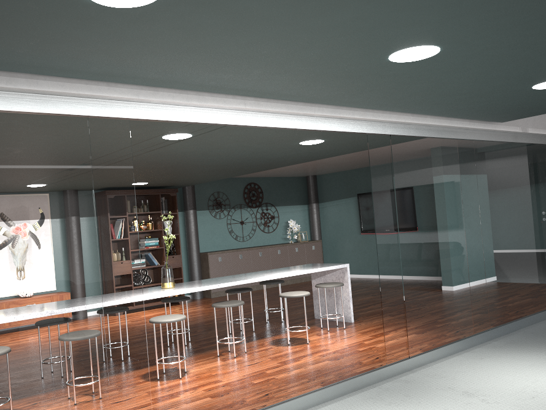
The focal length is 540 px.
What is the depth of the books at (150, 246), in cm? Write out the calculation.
Edges: (139, 247), (159, 246)
Physical size ≈ 34.0 cm
Size in pixels = sqrt((159 - 139)^2 + (247 - 246)^2) = 20 px
Distance from the camera = focal length * physical size / size in pixels = 540 * 34.0 / 20 = 918.0 cm
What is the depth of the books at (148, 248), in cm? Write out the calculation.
Edges: (139, 248), (159, 247)
Physical size ≈ 33.8 cm
Size in pixels = sqrt((159 - 139)^2 + (248 - 247)^2) = 20 px
Distance from the camera = focal length * physical size / size in pixels = 540 * 33.8 / 20 = 912.6 cm
